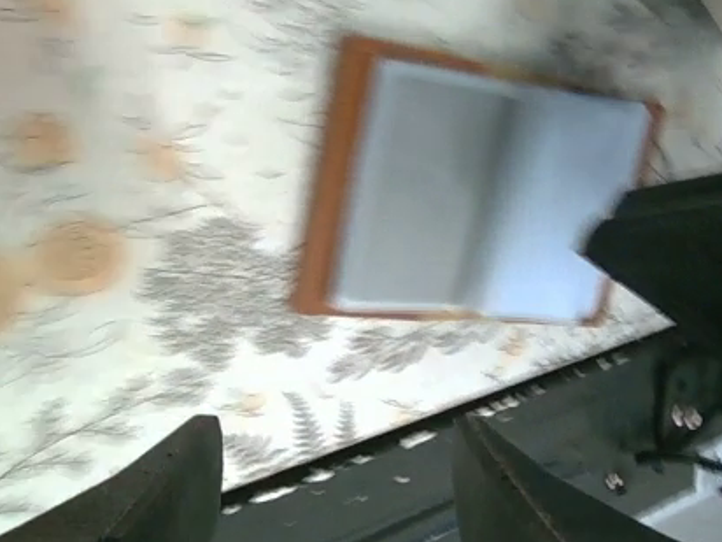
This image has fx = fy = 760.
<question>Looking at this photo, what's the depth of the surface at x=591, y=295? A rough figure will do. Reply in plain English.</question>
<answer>That's 35cm.</answer>
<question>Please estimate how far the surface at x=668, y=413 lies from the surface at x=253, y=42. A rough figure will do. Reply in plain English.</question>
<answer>roughly 30cm</answer>
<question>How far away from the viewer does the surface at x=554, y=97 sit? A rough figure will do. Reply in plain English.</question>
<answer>Depth: 30cm.</answer>
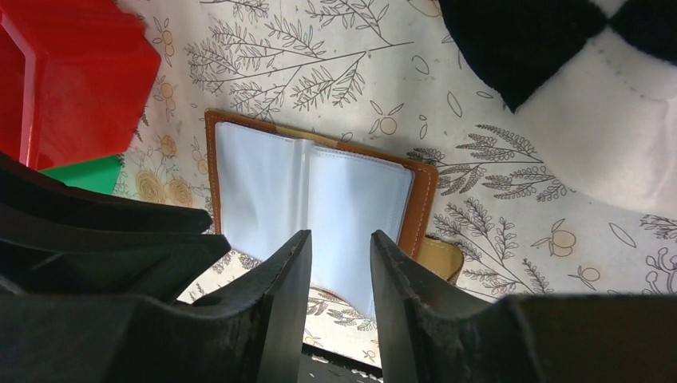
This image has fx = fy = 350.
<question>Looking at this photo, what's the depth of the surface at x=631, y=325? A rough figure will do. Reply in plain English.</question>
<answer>That's 3cm.</answer>
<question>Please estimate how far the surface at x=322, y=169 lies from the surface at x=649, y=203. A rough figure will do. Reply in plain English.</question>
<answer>roughly 15cm</answer>
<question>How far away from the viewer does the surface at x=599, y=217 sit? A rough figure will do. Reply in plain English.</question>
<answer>Depth: 15cm.</answer>
